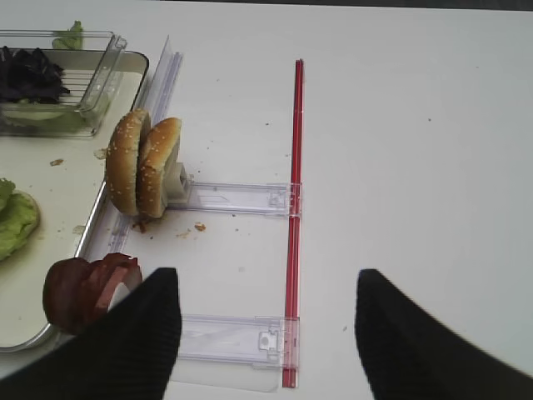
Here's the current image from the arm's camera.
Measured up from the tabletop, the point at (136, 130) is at 3.9 in.
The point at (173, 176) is 1.8 in above the tabletop.
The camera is 13.2 in above the tabletop.
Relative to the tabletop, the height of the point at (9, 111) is 1.3 in.
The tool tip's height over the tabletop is 8.7 in.
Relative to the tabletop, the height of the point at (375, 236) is 0.0 in.
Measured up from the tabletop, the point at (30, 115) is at 1.1 in.
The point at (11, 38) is 1.0 in above the tabletop.
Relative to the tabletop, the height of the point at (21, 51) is 1.2 in.
